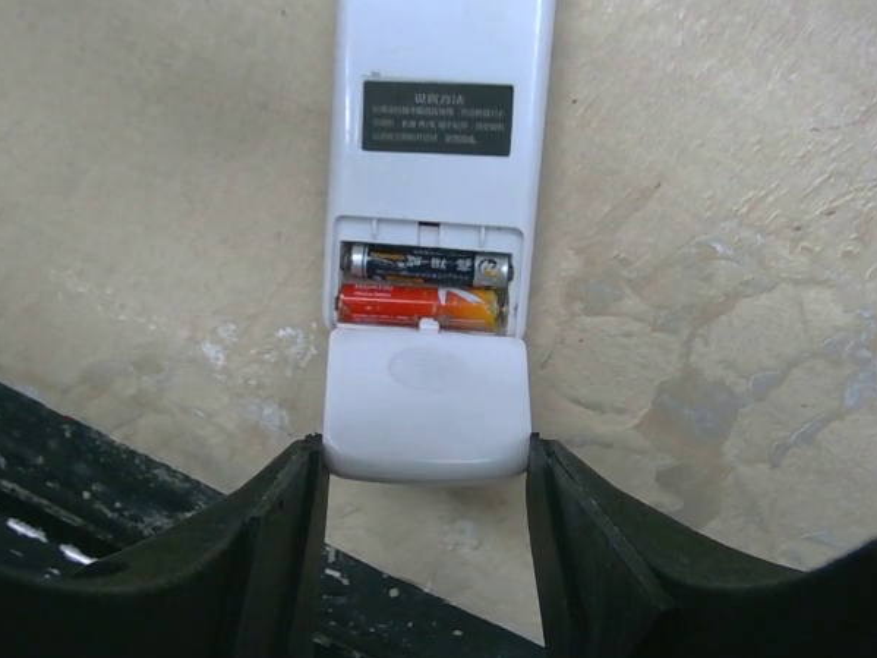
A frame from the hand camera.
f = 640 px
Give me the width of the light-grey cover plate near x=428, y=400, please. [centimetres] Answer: 4.8 centimetres
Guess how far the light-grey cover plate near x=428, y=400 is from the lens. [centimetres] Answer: 14.8 centimetres
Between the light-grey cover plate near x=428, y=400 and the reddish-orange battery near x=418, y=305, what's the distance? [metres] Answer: 0.030 metres
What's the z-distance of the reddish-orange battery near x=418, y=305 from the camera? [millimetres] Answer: 167 millimetres
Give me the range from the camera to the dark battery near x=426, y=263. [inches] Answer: 6.5 inches
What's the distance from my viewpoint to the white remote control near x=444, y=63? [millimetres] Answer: 155 millimetres
